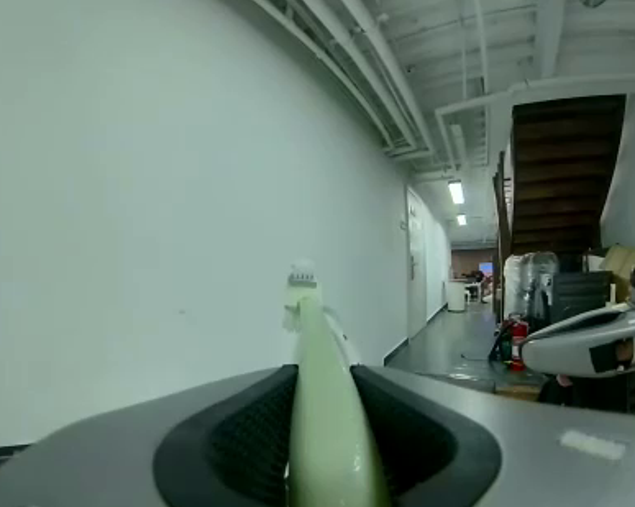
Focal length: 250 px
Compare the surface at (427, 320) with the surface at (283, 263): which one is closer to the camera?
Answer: The surface at (283, 263) is nearer.
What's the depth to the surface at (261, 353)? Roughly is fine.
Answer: 98 cm.
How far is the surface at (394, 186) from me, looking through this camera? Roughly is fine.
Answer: 257 cm from the camera.
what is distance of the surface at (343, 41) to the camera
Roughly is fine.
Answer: The surface at (343, 41) sits about 113 cm away.
